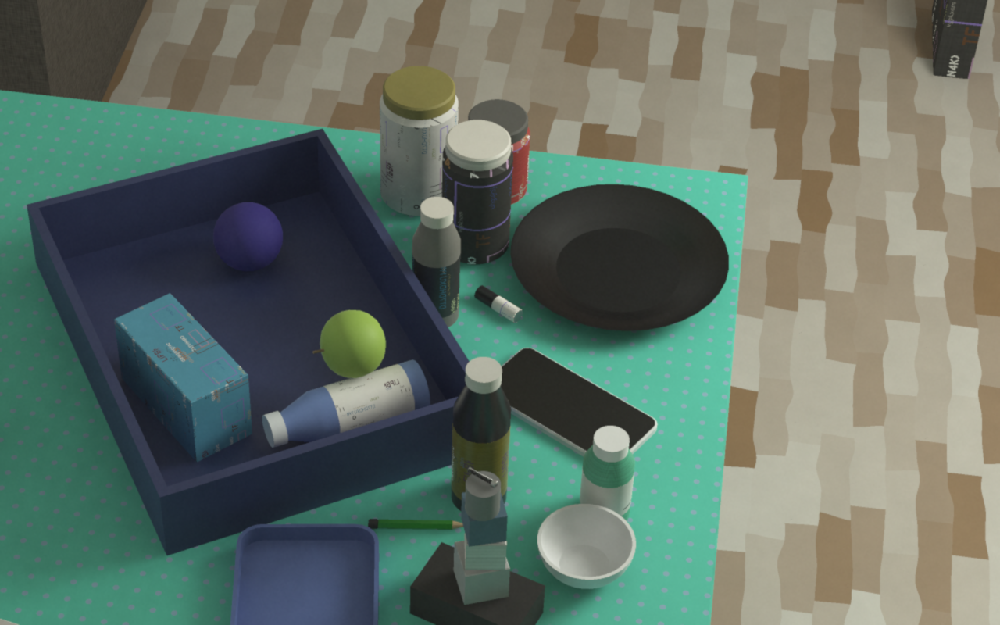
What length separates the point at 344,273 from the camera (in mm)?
2043

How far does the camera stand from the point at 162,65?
3436 mm

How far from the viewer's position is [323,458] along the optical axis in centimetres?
179.0

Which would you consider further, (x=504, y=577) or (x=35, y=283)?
(x=35, y=283)

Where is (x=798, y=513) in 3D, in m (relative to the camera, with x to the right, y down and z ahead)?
(0.394, 0.266, 2.780)

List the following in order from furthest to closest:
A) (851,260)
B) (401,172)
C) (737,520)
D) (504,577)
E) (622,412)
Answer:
(851,260) → (737,520) → (401,172) → (622,412) → (504,577)

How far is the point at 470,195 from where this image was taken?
6.543ft

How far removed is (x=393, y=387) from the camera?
1.871 metres

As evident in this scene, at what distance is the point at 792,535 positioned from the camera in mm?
2752

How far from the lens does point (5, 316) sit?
78.30 inches

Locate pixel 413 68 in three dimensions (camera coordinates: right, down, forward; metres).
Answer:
(-0.085, -0.239, 2.060)

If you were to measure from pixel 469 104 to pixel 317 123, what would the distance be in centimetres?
24.7

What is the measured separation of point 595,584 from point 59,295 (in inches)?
22.94

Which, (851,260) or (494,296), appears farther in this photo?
(851,260)

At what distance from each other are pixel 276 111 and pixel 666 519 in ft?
5.521

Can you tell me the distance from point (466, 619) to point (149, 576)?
0.274 m

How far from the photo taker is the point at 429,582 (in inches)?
68.03
